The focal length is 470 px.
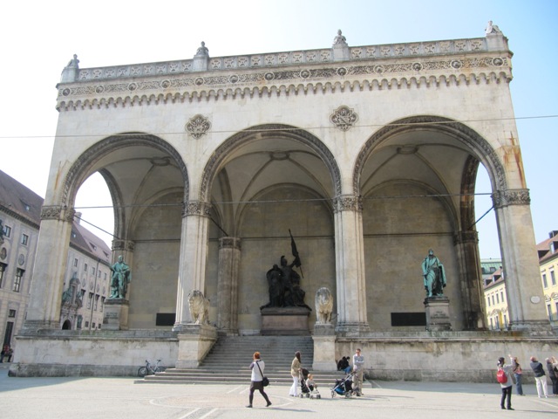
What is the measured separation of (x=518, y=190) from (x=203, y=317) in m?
12.7

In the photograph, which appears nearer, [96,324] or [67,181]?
[67,181]

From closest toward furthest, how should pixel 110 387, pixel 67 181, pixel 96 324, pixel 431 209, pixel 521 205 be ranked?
pixel 110 387 < pixel 521 205 < pixel 67 181 < pixel 431 209 < pixel 96 324

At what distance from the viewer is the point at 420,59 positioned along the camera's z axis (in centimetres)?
1959

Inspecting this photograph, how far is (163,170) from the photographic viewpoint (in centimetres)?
2462

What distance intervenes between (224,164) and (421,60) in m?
9.44

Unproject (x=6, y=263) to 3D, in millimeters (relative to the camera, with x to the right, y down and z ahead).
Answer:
(-21196, 4171, 36219)

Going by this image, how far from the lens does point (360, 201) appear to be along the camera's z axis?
18.7 meters

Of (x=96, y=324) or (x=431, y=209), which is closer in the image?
(x=431, y=209)

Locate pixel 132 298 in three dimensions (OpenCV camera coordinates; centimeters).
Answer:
(-790, 476, 2503)

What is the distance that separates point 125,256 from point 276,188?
9.02 metres

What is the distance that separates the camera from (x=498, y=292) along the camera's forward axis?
59062 mm

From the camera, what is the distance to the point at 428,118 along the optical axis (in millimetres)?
19016

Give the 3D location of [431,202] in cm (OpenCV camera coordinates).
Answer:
(800, -34, 2447)

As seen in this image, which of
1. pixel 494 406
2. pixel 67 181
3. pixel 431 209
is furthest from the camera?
pixel 431 209

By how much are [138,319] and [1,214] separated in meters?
18.5

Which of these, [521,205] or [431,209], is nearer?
[521,205]

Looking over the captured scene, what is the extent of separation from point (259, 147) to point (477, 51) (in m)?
10.2

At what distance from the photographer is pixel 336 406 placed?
31.8 feet

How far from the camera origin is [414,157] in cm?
2281

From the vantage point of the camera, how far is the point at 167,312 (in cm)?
2447

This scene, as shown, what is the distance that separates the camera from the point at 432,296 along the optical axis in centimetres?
1836

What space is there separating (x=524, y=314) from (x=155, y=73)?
18028 mm
